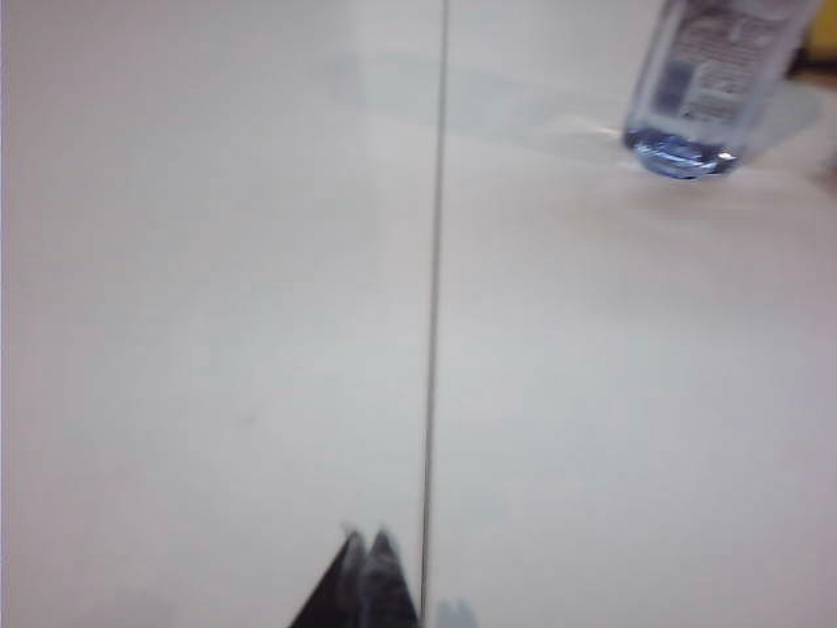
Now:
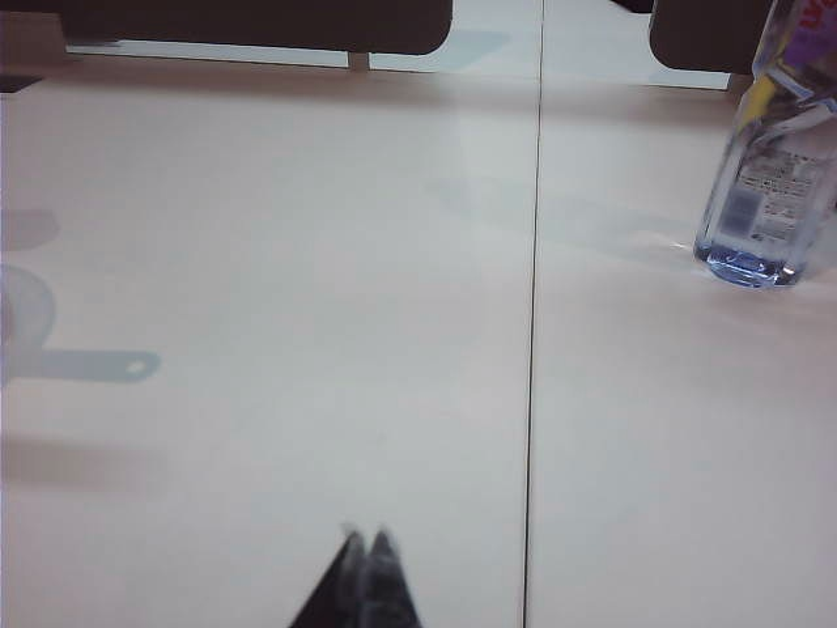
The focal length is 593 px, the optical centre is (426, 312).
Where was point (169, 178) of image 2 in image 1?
out of view
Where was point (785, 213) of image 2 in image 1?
[722, 87]
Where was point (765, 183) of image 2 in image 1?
[702, 50]
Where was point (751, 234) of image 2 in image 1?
[682, 113]
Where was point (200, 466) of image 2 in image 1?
[20, 477]
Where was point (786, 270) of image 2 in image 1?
[724, 155]
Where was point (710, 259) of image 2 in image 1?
[640, 147]
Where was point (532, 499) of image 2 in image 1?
[433, 474]
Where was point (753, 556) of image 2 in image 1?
[683, 518]
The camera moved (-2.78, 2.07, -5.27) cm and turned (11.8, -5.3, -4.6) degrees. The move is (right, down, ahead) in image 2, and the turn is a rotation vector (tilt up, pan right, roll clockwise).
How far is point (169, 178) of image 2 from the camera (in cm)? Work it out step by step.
In image 1: out of view, so can't triangulate
Depth by eye ~ 44.9 cm
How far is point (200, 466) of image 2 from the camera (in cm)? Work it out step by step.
In image 1: (20, 477)
Lens distortion: small
With the camera's turn undone = (20, 477) rotated by (-11.8, 5.3, 4.6) degrees = (53, 571)
Parallax in x = 53 - 200 = -147 px
Pixels from centre = 53 - 426 = -373 px
Depth = (focal length * move right - pixels from centre * move ahead) / parallax = (593 * (-2.78) - (-373) * (-5.27)) / (-147) = (-1648.54 - 1965.71) / (-147) = -3614.25 / (-147) = 24.6 cm
